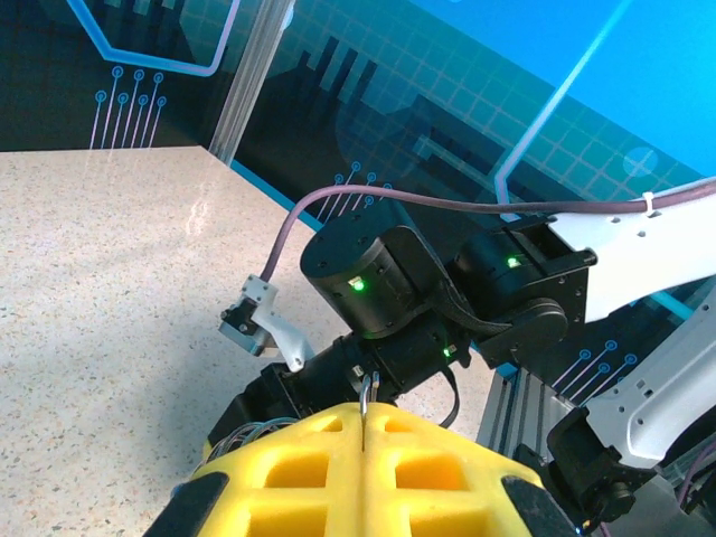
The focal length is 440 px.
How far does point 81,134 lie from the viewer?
635 millimetres

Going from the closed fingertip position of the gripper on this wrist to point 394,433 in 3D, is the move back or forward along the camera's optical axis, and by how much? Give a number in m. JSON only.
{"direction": "back", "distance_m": 0.017}

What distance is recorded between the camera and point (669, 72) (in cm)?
58.9

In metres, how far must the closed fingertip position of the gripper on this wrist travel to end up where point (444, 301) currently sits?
0.170

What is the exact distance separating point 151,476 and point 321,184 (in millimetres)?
620

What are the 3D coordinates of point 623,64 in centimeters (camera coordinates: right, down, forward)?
(37.5, -28.7, 60.7)

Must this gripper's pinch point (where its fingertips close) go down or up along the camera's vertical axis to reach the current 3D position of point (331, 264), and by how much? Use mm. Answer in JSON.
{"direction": "up", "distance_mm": 36}

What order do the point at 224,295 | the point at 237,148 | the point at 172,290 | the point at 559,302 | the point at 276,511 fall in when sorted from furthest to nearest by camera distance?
the point at 237,148, the point at 224,295, the point at 172,290, the point at 559,302, the point at 276,511

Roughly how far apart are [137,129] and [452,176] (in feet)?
1.747

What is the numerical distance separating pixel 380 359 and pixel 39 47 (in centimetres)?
57.2

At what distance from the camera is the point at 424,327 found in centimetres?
27.4

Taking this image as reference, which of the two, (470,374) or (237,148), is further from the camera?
(237,148)

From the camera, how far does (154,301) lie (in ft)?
1.578

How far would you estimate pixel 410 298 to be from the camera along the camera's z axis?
0.256m

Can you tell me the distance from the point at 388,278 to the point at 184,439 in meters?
0.254

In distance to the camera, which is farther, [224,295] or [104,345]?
[224,295]

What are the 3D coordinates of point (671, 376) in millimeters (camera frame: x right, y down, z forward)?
(279, 97, 383)

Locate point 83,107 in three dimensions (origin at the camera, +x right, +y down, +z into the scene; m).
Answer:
(-0.391, -0.228, 0.614)

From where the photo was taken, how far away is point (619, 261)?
0.262m

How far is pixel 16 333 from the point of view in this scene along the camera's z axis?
0.374 m

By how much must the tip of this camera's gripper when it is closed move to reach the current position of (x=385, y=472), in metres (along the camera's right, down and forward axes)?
(0.003, -0.004, -0.029)

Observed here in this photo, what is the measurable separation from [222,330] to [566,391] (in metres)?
0.658

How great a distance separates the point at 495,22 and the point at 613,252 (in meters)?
0.542

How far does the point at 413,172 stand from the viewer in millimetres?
774

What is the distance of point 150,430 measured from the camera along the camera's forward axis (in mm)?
364

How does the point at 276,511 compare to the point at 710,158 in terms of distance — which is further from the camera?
the point at 710,158

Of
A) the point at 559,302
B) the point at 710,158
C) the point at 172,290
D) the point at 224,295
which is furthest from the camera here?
the point at 710,158
